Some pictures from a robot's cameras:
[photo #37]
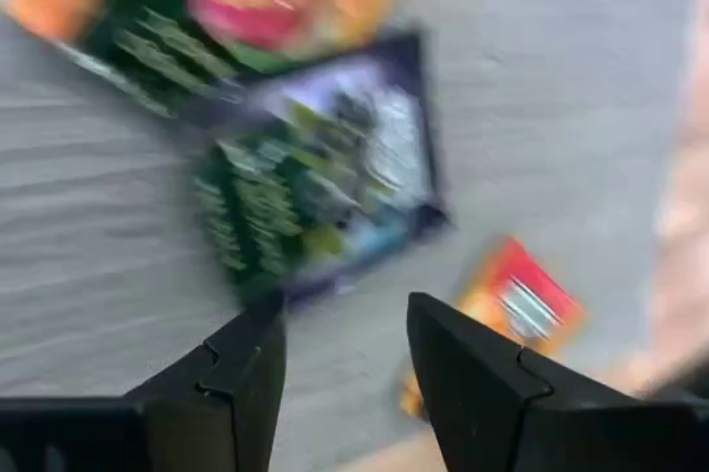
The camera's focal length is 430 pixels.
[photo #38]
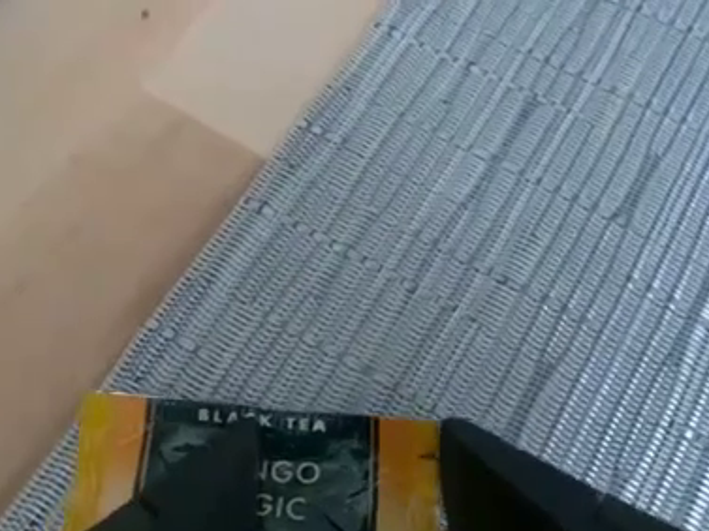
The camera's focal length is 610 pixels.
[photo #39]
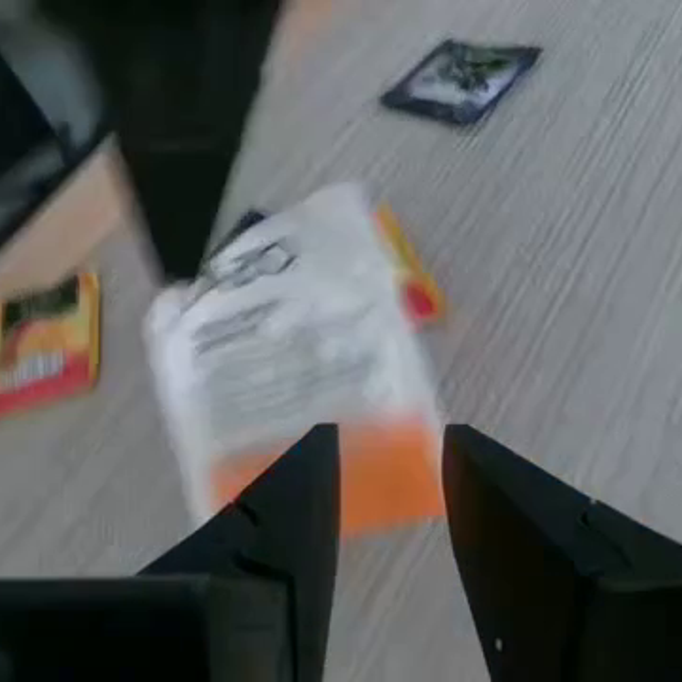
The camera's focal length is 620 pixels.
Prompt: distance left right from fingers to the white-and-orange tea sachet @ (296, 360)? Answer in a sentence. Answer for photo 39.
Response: I'd say 22 mm to the left.

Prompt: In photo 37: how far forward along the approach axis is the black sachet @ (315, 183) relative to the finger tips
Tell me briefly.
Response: Roughly 26 mm.

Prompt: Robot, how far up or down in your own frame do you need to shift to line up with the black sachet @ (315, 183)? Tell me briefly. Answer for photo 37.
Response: Approximately 28 mm up.

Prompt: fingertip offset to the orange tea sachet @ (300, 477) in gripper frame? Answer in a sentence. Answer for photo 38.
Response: Go 11 mm to the left, 9 mm down and 3 mm forward.

